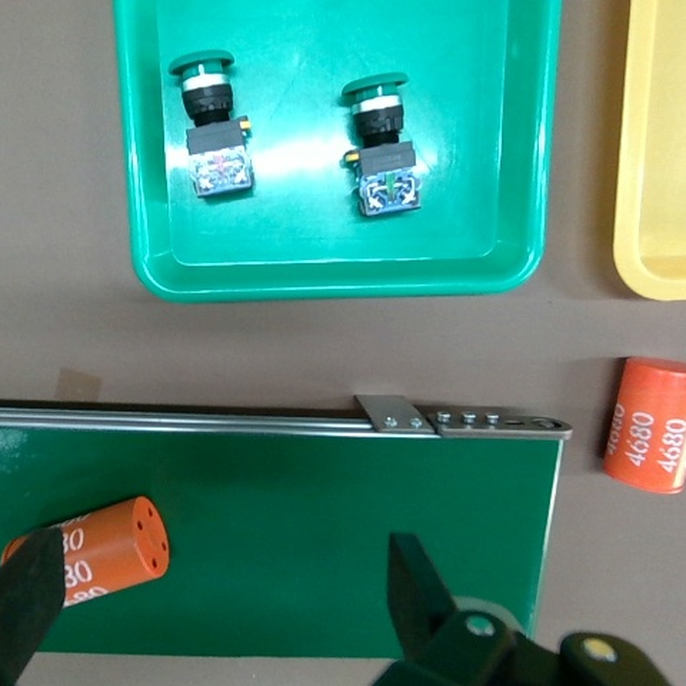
[request] Tell me whether the green tray located at (479, 57) is above or below the gripper axis in the wrist view, and how far. No need to be exact.
[reply] 21 cm up
[request] how much left or right till im lined up with the green tray located at (479, 57)
No need to be exact.
[reply] 14 cm to the right
[request] The green tray located at (479, 57) — how far ahead of the fingertips along the approach axis? No need to be exact.
[reply] 20 cm
[request] Which way should the end effector shift to line up with the orange cylinder located at (662, 393), left or right?
[reply] right
[request] How much farther forward along the gripper's pointing direction is the orange cylinder located at (662, 393) than the fingertips? No need to be exact.
[reply] 18 cm
